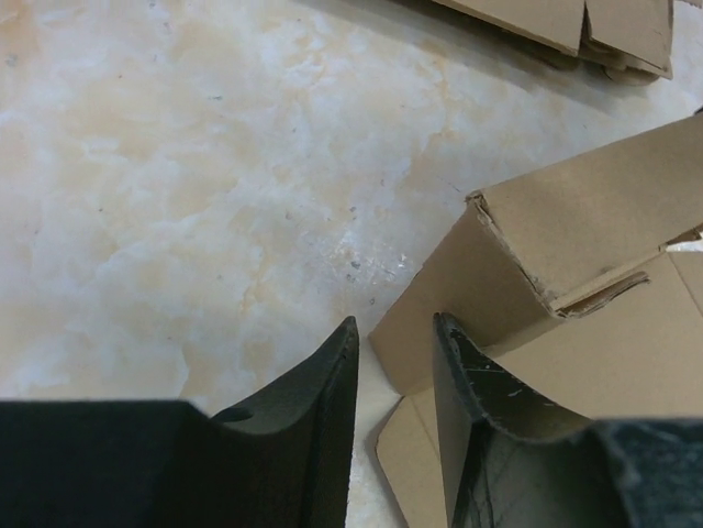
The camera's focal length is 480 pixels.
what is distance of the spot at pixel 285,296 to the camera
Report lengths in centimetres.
roughly 21.9 cm
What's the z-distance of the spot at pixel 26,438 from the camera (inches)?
roughly 1.4 in
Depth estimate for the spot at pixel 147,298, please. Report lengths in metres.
roughly 0.206 m
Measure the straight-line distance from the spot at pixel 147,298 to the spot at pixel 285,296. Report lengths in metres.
roughly 0.056 m
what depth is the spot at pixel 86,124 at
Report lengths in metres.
roughly 0.220 m
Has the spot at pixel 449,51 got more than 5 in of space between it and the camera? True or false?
true
